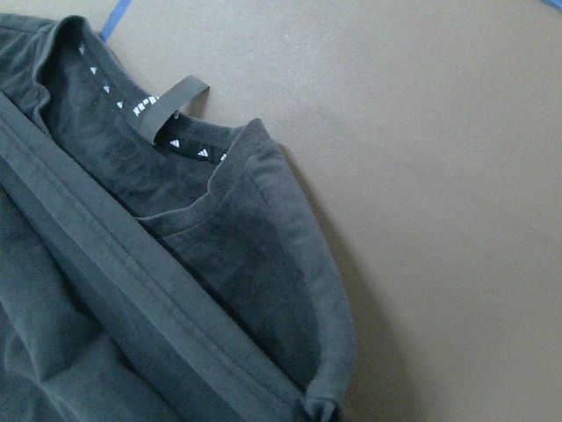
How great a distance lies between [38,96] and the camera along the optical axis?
0.30m

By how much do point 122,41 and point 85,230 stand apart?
0.14 meters

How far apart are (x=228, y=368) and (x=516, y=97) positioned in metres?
0.19

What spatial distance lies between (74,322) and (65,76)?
0.18 meters

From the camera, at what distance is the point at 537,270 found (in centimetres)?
18.6

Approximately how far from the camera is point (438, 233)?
0.20m

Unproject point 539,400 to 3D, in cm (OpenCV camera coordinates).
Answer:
(11.5, 8.5, 18.0)

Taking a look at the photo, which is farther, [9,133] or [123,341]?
[9,133]

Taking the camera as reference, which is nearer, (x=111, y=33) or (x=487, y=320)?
(x=487, y=320)

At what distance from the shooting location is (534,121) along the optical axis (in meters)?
0.19

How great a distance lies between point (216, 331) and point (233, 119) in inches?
4.99

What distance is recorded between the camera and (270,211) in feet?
0.73

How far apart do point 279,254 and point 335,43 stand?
0.12 m

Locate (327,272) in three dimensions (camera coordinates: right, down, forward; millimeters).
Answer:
(23, 32, 202)

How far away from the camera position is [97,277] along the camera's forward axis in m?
0.25

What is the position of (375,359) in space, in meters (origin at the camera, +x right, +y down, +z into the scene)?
(0.047, 0.076, 0.206)

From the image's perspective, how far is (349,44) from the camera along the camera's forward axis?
230mm

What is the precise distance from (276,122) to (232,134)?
0.089 ft

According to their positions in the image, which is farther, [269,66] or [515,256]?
[269,66]

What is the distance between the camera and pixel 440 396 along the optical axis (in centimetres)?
19.4

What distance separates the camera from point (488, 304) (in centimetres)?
19.1

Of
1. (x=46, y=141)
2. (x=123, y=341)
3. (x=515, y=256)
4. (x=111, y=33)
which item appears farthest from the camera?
(x=111, y=33)

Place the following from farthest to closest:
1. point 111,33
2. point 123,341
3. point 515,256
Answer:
point 111,33 → point 123,341 → point 515,256
